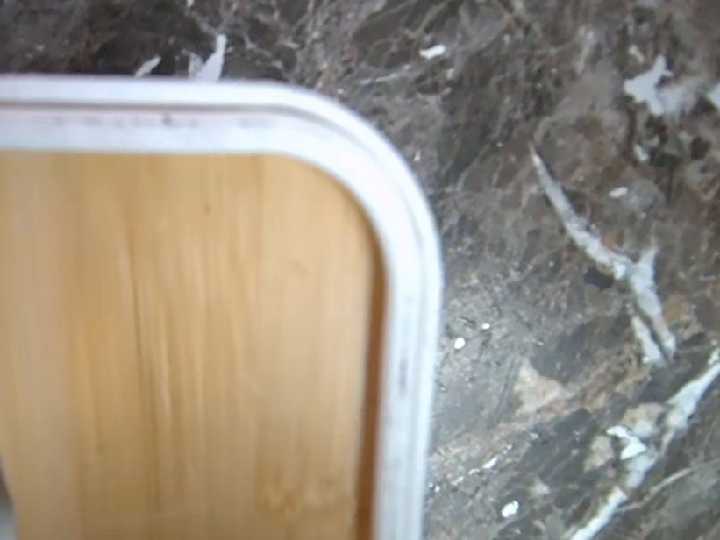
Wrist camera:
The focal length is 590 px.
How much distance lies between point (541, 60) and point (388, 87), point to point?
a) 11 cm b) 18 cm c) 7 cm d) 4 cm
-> d) 4 cm
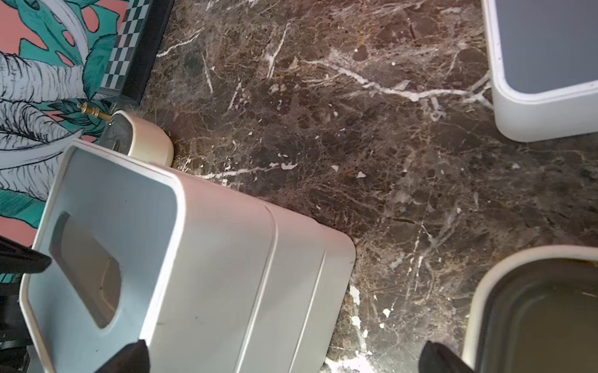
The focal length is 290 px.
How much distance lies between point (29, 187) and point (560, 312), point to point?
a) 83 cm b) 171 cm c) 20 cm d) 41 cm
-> a) 83 cm
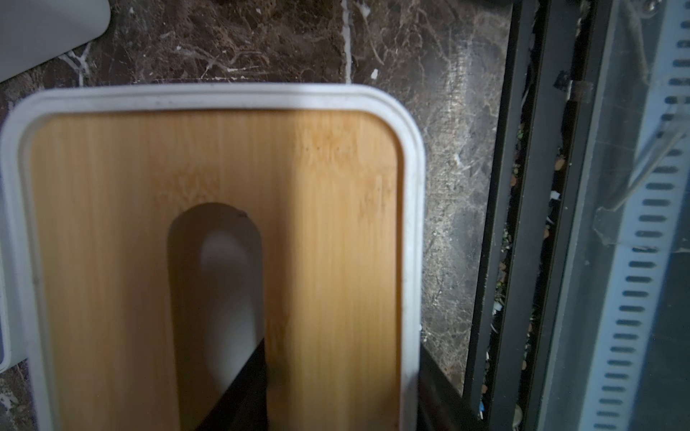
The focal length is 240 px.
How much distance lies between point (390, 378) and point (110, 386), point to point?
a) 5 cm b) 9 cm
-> b) 9 cm
